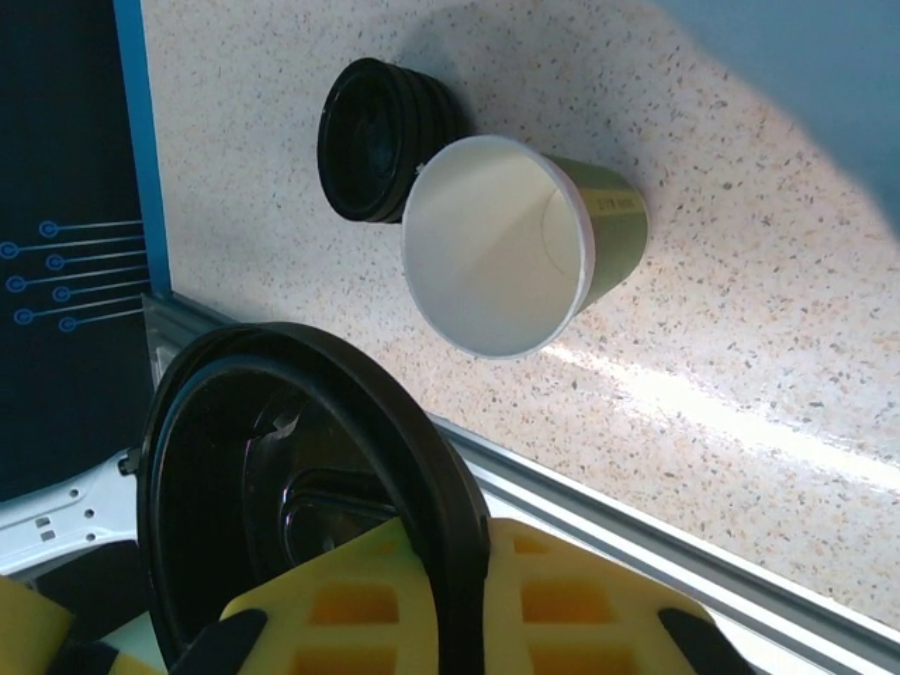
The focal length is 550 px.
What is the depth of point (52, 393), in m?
0.637
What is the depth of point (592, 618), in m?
0.070
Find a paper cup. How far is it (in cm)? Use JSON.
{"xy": [521, 235], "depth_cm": 30.5}
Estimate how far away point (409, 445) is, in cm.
7.8
